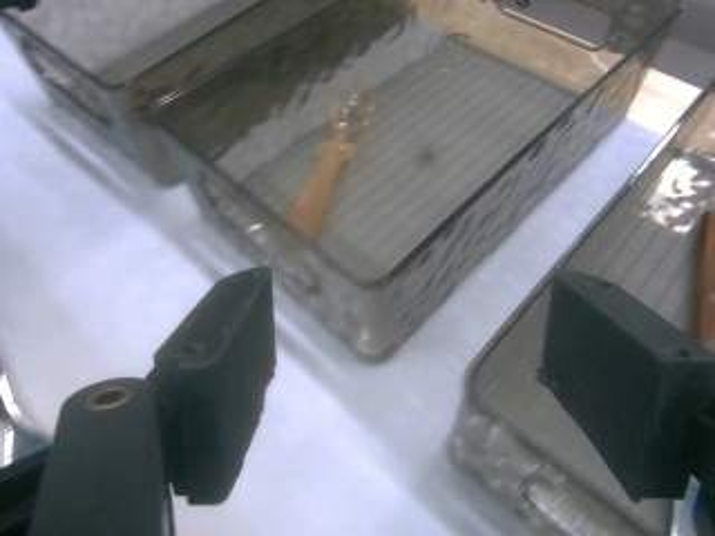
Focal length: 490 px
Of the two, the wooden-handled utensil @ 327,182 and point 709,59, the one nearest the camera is the wooden-handled utensil @ 327,182.
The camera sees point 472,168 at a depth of 12.0 inches.
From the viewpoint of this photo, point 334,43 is 11.8 inches away.
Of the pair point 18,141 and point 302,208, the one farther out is point 18,141.
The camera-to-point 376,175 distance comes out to 12.0 inches.
